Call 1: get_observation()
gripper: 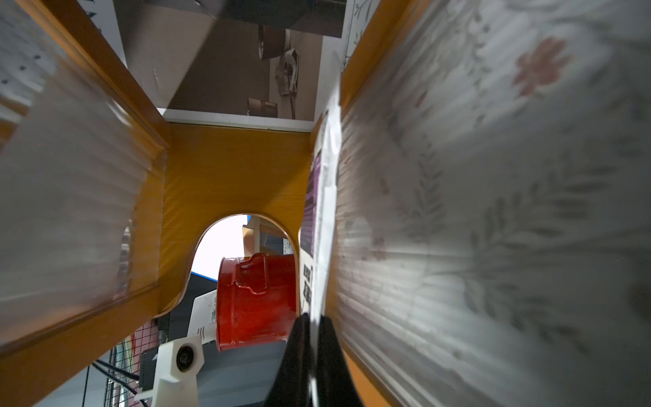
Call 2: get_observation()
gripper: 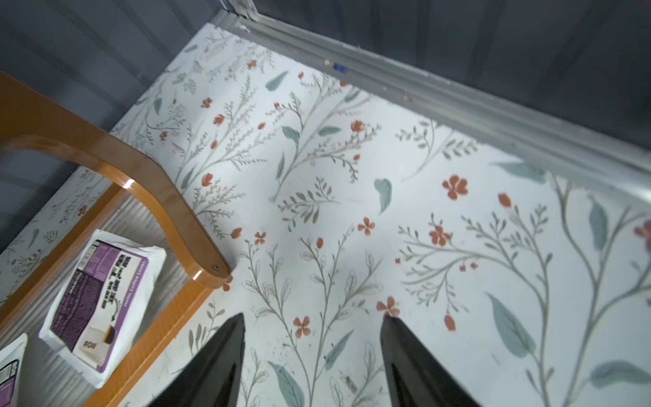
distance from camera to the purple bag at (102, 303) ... 19cm.
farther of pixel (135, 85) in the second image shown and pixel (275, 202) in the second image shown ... Pixel (135, 85) in the second image shown.
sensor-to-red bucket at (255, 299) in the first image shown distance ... 23cm.
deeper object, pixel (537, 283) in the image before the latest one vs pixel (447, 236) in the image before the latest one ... Pixel (447, 236) in the image before the latest one.
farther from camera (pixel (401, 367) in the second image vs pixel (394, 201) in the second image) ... Pixel (394, 201) in the second image.
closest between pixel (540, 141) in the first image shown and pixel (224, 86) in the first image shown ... Pixel (540, 141) in the first image shown.
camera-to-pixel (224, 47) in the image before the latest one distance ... 18cm.
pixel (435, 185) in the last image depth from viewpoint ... 17cm.
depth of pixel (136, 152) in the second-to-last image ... 15cm.
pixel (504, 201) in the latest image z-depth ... 16cm.
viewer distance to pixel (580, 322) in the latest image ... 12cm.
